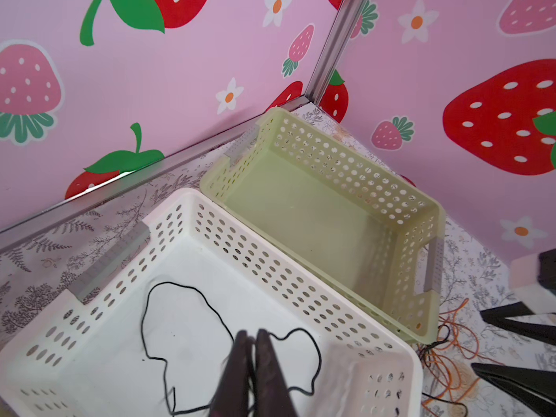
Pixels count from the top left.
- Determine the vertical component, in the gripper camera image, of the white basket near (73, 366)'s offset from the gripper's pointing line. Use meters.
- Down: 0.165 metres
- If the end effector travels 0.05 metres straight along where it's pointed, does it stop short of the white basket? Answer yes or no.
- Yes
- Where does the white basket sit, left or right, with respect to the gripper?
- Left
